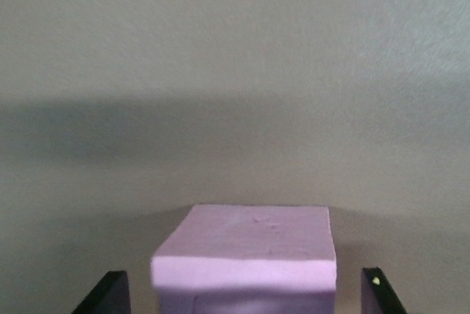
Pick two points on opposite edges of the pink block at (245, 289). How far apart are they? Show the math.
Real size ≈ 6.0 cm
Opposite edges: (155, 289), (334, 289)
Size in the image = 334 - 155 = 179 px
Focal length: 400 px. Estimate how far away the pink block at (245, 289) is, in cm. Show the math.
Depth = focal length × real size / size in the image = 400 × 6.0 / 179 = 13.4 cm
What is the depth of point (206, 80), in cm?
18.1
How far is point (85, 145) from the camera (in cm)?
18.9
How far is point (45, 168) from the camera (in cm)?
19.2
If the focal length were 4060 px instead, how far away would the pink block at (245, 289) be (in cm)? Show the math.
Depth = focal length × real size / size in the image = 4060 × 6.0 / 179 = 136.1 cm
